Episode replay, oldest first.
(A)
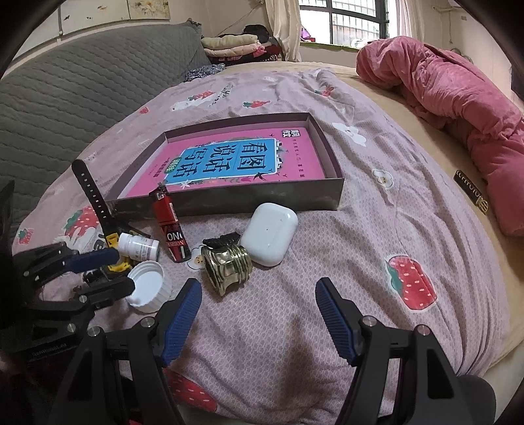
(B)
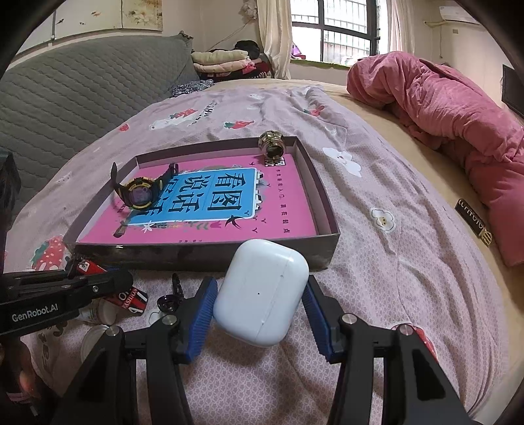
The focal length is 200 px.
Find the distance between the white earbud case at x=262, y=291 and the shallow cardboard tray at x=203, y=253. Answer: roughly 7.0 cm
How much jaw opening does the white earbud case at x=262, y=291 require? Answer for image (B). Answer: roughly 4.3 cm
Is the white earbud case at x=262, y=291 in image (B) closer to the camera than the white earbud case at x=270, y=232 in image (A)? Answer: yep
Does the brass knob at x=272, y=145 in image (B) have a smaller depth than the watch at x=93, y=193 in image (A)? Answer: nope
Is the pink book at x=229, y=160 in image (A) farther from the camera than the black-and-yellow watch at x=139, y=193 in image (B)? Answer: yep
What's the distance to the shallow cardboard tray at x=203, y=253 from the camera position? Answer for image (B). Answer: roughly 15.1 cm
